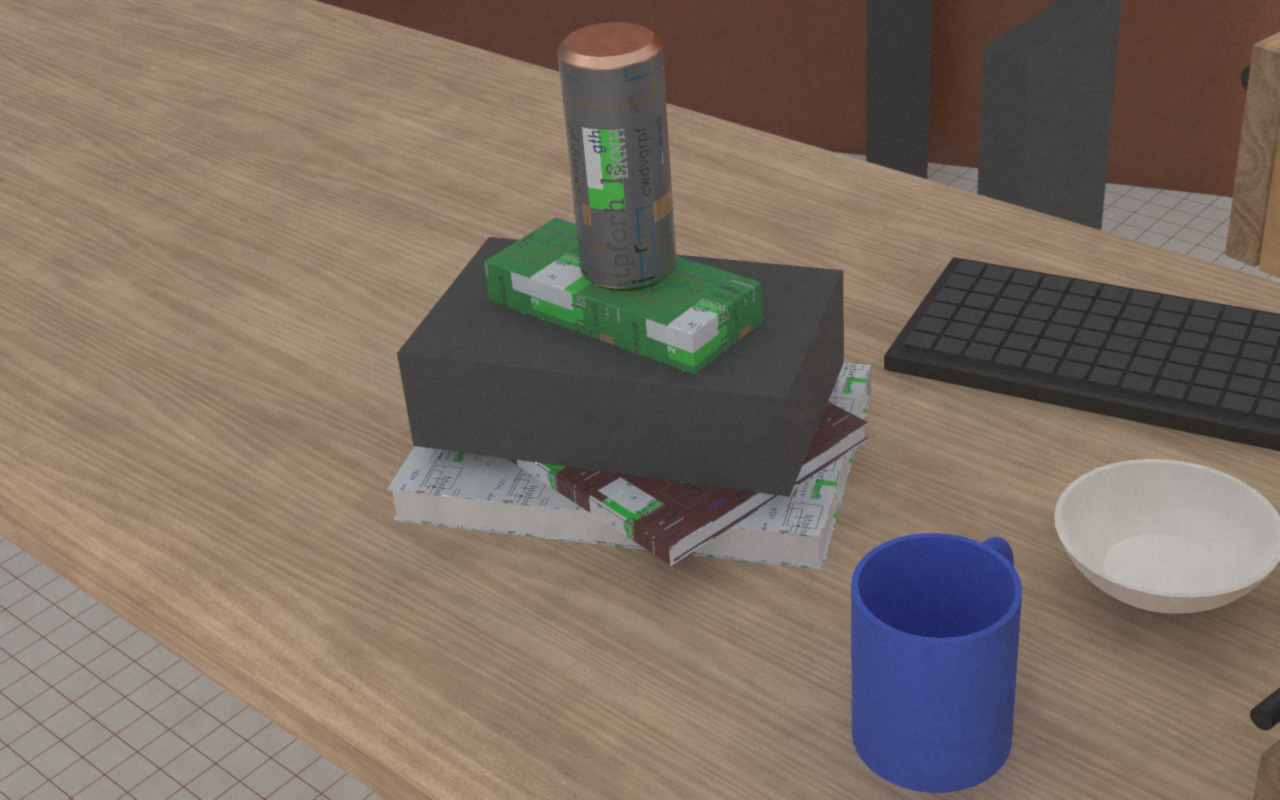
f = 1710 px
measured depth of the box seen at column 624, row 396	35.4 inches
3D dist the mug seen at column 928, row 684 to the spot at pixel column 414, row 318	21.0 inches
the spot at pixel column 663, row 563 depth value	36.2 inches
